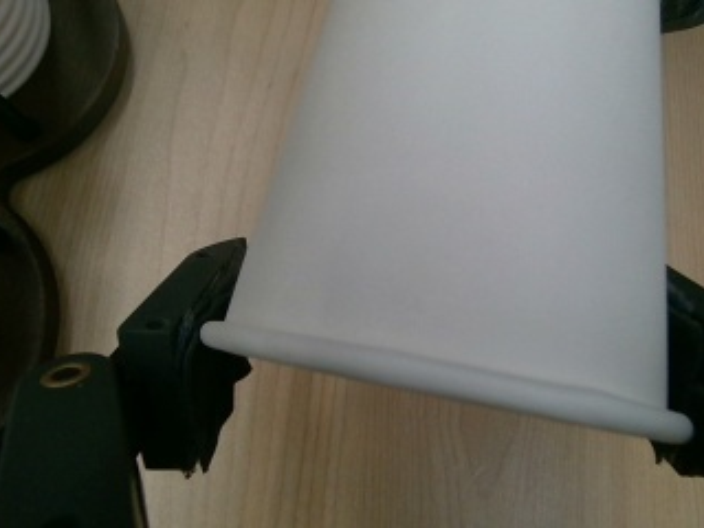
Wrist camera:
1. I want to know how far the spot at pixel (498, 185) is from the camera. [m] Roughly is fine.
roughly 0.06 m
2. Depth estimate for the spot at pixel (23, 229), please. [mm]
roughly 153 mm
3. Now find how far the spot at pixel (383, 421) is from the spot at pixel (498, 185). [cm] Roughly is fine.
roughly 12 cm
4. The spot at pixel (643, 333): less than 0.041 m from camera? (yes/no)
no
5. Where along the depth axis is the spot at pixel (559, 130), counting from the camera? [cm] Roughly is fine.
roughly 7 cm
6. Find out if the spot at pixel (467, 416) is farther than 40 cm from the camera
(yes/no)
no
